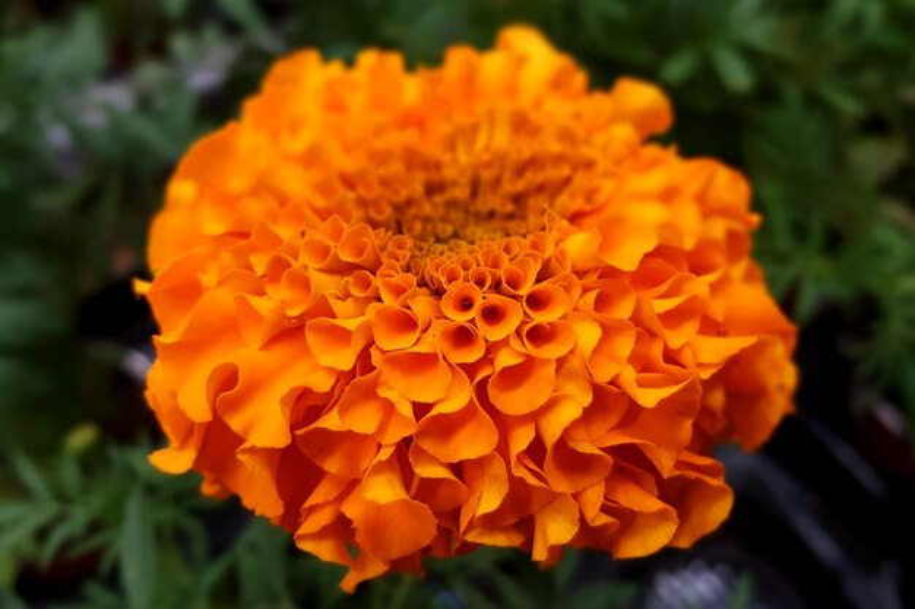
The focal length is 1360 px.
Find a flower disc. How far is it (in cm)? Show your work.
Position in the image: (459, 311)
Opposite edges: (152, 267), (788, 355)
Size in pixels = √((788 - 152)² + (355 - 267)²) = 642 px
Actual size ≈ 7.9 cm
Distance from the camera = focal length × actual size / size in pixels = 1360 × 7.9 / 642 = 16.7 cm
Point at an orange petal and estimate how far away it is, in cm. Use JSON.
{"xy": [458, 434], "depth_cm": 15.9}
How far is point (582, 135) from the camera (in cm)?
18.9
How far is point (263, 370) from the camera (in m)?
0.16
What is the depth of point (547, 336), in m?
0.16
